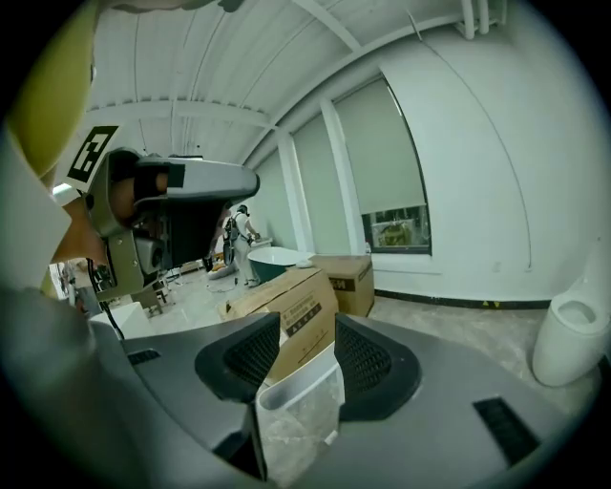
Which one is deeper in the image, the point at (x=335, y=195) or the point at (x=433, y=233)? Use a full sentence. Of the point at (x=433, y=233) and the point at (x=335, y=195), the more distant from the viewpoint is the point at (x=335, y=195).
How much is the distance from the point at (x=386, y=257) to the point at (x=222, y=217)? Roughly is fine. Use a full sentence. The distance from the point at (x=386, y=257) to the point at (x=222, y=217) is 1.7 m.
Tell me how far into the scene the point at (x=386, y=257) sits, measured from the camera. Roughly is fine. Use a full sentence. The distance between the camera and the point at (x=386, y=257) comes out to 1.5 m.
